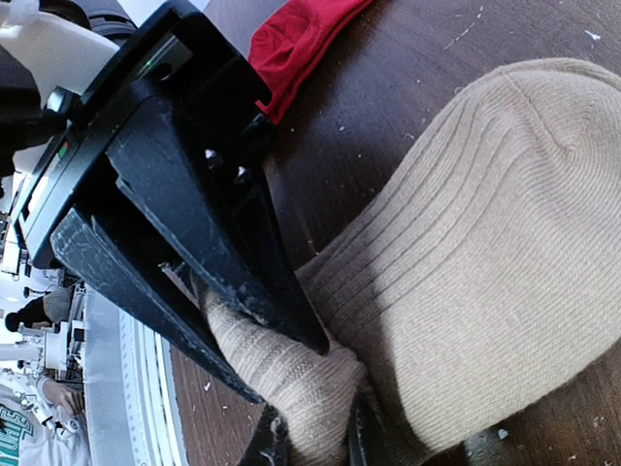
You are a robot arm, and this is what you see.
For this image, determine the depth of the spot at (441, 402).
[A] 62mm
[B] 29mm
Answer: [A] 62mm
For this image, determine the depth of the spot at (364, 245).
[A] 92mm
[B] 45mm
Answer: [A] 92mm
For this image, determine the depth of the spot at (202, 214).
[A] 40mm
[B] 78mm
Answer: [B] 78mm
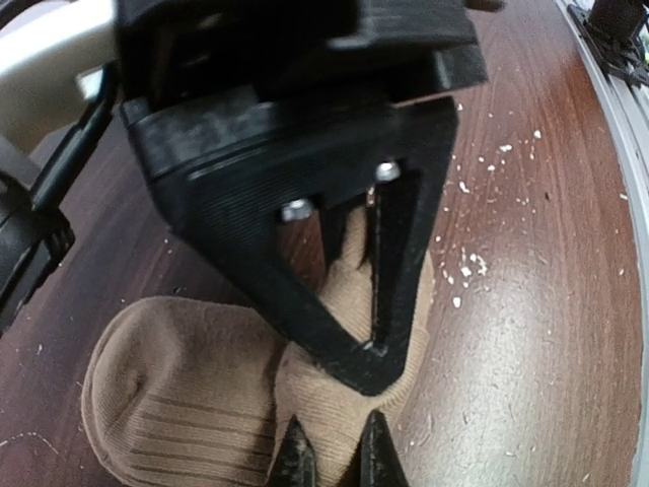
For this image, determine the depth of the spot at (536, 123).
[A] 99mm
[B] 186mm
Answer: [B] 186mm
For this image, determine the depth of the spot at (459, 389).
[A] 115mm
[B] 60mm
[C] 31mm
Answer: [A] 115mm
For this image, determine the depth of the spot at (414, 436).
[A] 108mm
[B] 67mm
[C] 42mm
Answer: [A] 108mm
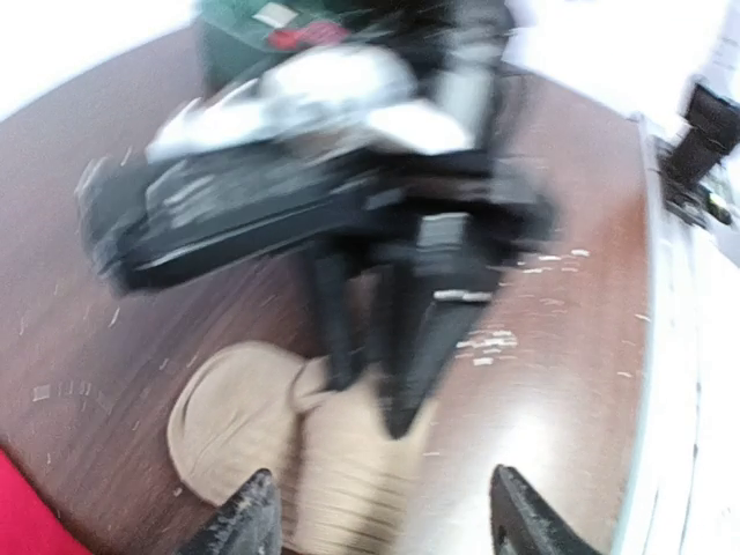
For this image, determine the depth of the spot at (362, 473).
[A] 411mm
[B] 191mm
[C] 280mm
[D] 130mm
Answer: [D] 130mm
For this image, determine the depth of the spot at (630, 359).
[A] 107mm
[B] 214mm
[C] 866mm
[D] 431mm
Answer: [B] 214mm
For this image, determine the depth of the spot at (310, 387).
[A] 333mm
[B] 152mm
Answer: [B] 152mm
